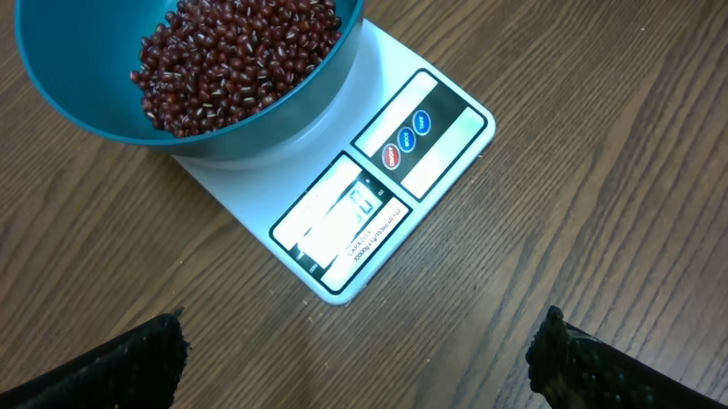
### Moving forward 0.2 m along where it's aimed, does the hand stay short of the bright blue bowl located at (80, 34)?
no

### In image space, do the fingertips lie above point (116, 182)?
no

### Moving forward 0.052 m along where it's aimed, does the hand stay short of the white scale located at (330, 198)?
yes

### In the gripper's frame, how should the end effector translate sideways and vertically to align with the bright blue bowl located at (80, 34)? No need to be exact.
left: 15 cm, up: 7 cm

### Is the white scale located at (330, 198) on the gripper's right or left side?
left

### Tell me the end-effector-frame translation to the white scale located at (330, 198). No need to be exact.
left: 2 cm, down: 2 cm, forward: 13 cm

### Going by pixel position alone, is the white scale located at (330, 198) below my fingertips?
no

